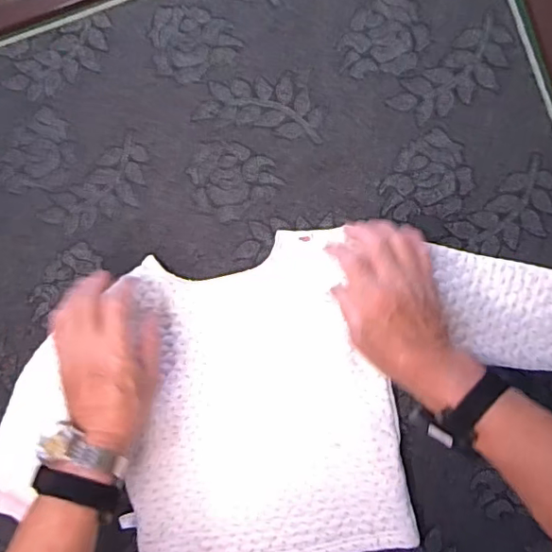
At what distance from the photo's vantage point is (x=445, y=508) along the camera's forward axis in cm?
57.6

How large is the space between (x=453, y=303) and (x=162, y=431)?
0.35 metres

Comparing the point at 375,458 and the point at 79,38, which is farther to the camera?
the point at 79,38

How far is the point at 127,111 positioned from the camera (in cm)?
65.9

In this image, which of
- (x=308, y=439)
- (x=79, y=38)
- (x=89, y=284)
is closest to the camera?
(x=89, y=284)

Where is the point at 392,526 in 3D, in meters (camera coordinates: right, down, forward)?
(0.122, 0.261, 0.563)

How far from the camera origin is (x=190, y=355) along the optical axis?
619mm

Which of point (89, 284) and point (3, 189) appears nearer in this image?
point (89, 284)

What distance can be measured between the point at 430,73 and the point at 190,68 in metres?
0.28

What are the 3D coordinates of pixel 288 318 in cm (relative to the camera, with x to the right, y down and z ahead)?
(1.4, 4.7, 60.9)

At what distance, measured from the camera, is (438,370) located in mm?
458

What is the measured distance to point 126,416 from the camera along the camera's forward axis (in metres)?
0.50

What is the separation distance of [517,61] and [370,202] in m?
0.22

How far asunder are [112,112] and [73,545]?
0.46m

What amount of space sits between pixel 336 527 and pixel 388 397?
15.0 centimetres

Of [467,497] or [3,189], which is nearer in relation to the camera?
[467,497]

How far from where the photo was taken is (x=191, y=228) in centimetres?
63.4

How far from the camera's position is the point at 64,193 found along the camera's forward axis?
2.194 feet

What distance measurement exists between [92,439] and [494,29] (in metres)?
0.59

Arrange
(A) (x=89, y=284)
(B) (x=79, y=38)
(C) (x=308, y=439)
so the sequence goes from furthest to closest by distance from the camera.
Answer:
(B) (x=79, y=38)
(C) (x=308, y=439)
(A) (x=89, y=284)

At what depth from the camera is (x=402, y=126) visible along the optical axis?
60.7cm

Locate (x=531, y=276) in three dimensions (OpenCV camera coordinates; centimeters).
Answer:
(27.0, 0.1, 56.6)

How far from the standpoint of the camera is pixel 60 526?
45.7 centimetres
